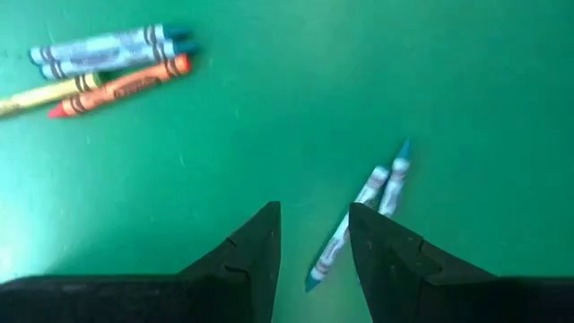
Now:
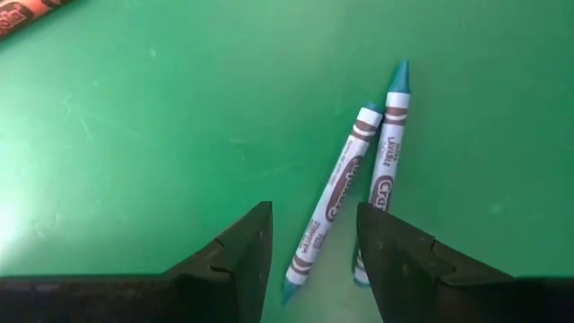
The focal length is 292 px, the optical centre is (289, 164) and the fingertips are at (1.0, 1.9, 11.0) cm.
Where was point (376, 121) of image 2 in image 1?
[383, 178]
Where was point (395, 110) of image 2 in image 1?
[398, 172]
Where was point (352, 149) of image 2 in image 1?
[366, 194]
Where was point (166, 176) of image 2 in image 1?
[233, 198]
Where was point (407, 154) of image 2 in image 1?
[404, 204]
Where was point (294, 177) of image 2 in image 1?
[323, 208]
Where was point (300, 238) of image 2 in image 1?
[323, 248]
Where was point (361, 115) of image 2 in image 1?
[374, 172]
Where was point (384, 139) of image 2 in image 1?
[388, 191]
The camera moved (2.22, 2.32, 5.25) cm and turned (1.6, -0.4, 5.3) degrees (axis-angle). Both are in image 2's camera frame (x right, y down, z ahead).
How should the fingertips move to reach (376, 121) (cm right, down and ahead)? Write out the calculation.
Same point in image 1: (383, 178)
Lens distortion: small
With the camera's turn undone = (383, 178) rotated by (-1.6, 0.4, -5.3) degrees = (387, 177)
Disparity in y = 177 - 121 = 56 px
Pixels from centre = 177 - 164 = 13 px
Depth = (focal length · move down - pixels from centre · move ahead) / disparity = (292 · 2.32 - 13 · 5.25) / 56 = (677.44 - 68.25) / 56 = 609.19 / 56 = 10.9 cm
Right of the camera = (x - centre x) · depth / focal length = (376 - 289) · 10.9 / 292 = 3.2 cm
Down from the camera = (y - centre y) · depth / focal length = (121 - 164) · 10.9 / 292 = -1.6 cm
Offset = (right, down, depth) - fingertips = (3.2, -1.6, 10.9) - (1.0, 1.9, 11.0) = (2.2, -3.5, -0.1) cm
Between the fingers? no
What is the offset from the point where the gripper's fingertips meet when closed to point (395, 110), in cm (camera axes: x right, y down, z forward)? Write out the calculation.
Same point in image 1: (398, 172)
Lens distortion: small
With the camera's turn undone = (398, 172) rotated by (-1.6, 0.4, -5.3) degrees = (401, 170)
Disparity in y = 170 - 110 = 60 px
Pixels from centre = 170 - 164 = 6 px
Depth = (focal length · move down - pixels from centre · move ahead) / disparity = (292 · 2.32 - 6 · 5.25) / 60 = (677.44 - 31.5) / 60 = 645.94 / 60 = 10.8 cm
Right of the camera = (x - centre x) · depth / focal length = (395 - 289) · 10.8 / 292 = 3.9 cm
Down from the camera = (y - centre y) · depth / focal length = (110 - 164) · 10.8 / 292 = -2.0 cm
Offset = (right, down, depth) - fingertips = (3.9, -2.0, 10.8) - (1.0, 1.9, 11.0) = (2.9, -3.9, -0.2) cm
Between the fingers? no
